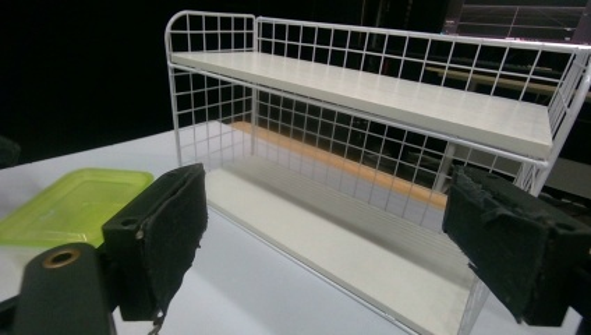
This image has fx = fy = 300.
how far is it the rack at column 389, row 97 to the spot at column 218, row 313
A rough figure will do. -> 26 cm
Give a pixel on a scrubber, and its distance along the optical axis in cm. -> No scrubber in this image
